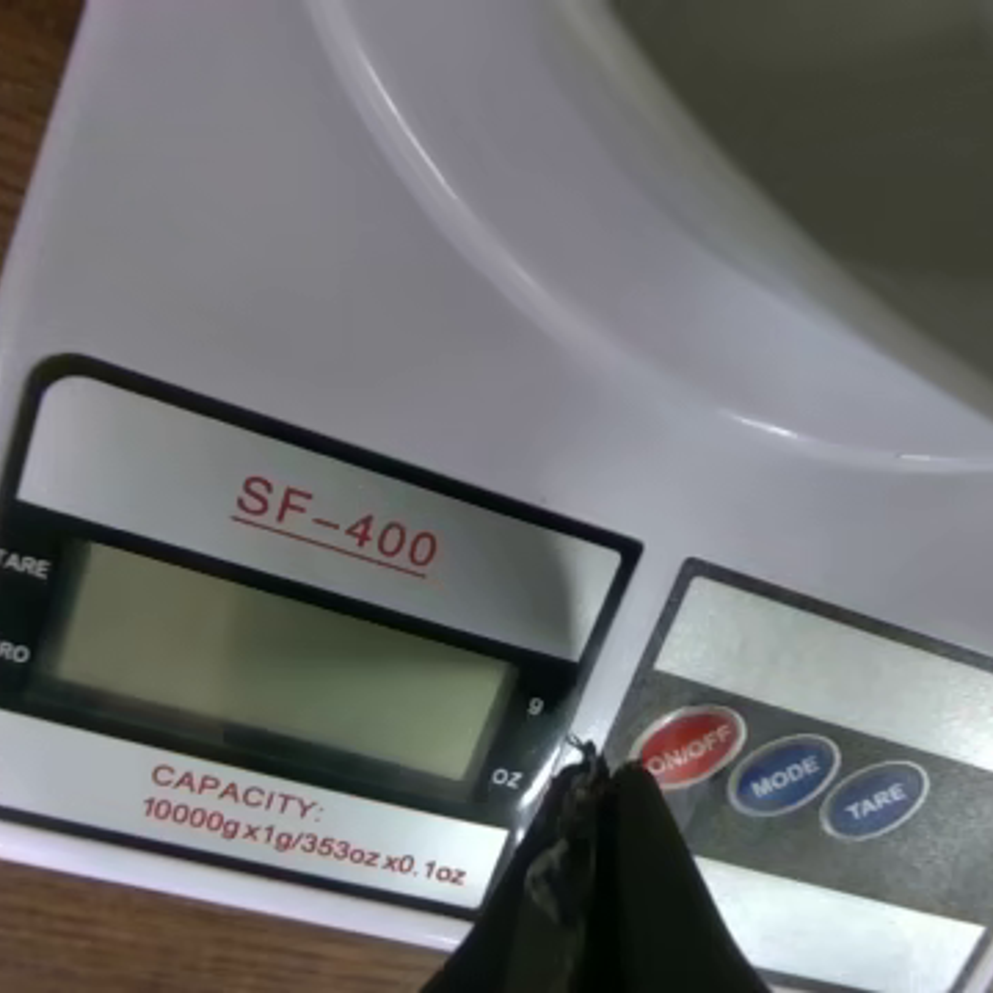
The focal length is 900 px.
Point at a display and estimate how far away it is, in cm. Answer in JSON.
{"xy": [188, 644], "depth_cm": 10.3}
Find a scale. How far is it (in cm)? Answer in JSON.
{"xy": [439, 492], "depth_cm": 10.4}
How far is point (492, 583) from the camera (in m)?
0.107
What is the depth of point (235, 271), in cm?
9.5
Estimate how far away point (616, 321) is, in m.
0.096
